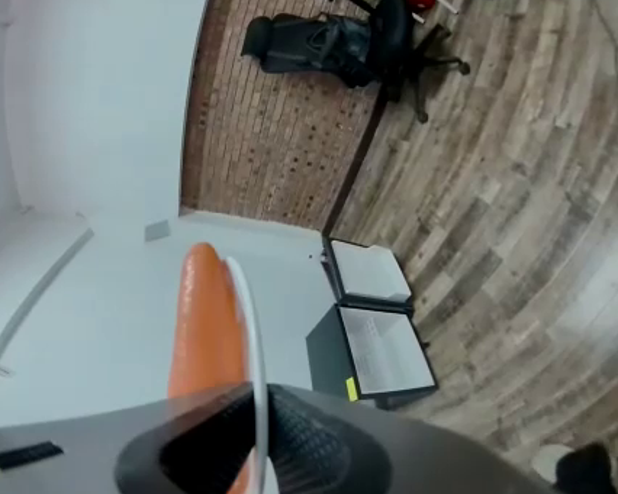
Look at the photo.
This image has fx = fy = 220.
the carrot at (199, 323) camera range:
11 centimeters
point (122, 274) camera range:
108 centimeters
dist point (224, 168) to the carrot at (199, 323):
176 centimeters
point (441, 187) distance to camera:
111 centimeters
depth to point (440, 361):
89 centimeters
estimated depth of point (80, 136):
98 centimeters
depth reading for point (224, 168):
162 centimeters
